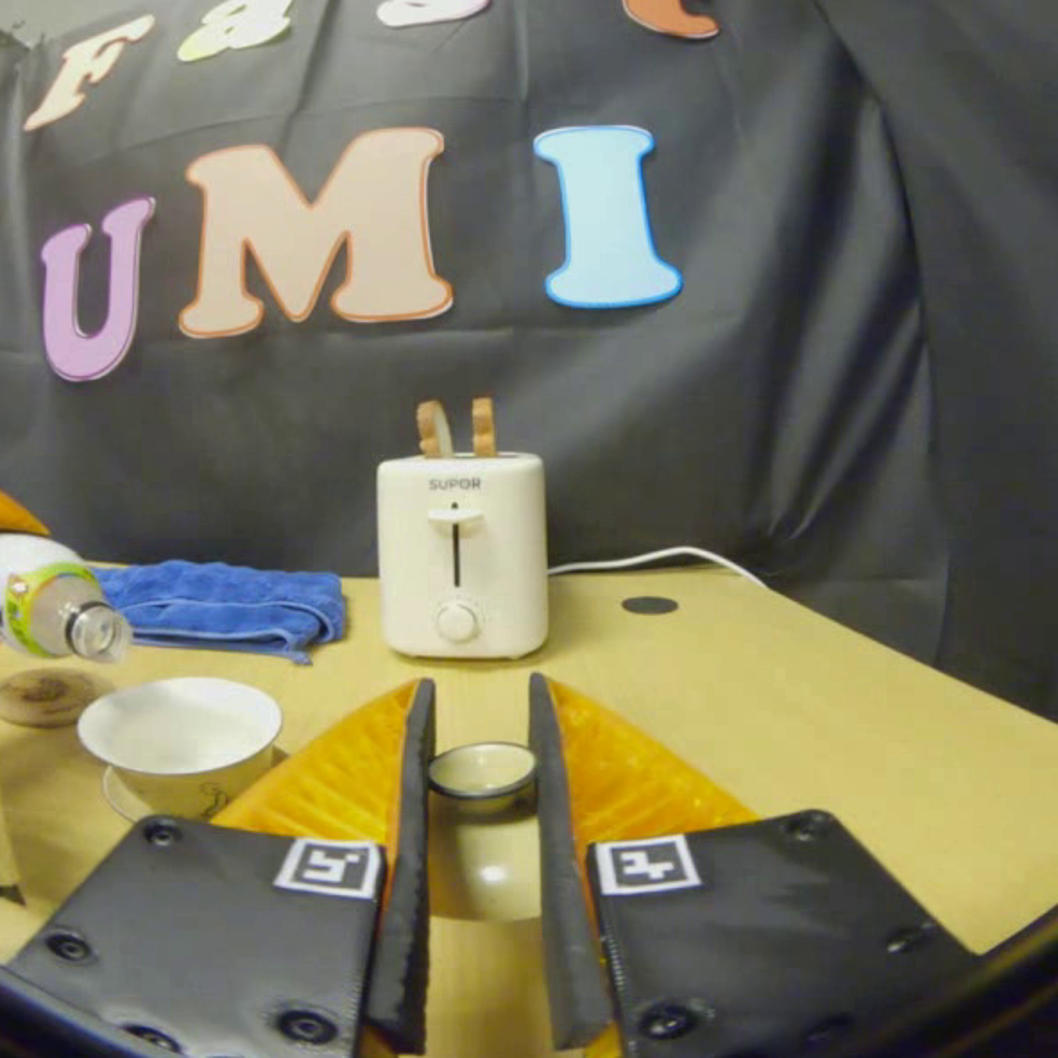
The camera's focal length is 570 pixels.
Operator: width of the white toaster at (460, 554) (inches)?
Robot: About 5.1 inches.
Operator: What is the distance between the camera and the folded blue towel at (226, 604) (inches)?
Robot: Roughly 18.7 inches.
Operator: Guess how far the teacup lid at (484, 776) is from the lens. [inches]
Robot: About 4.3 inches from the camera.
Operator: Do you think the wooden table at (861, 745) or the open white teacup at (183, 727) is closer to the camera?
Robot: Should be the open white teacup.
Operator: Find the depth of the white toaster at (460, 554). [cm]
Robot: 42.6 centimeters or so.
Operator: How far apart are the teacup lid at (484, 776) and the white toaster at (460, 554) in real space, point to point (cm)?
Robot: About 31.7 centimeters, straight-line.
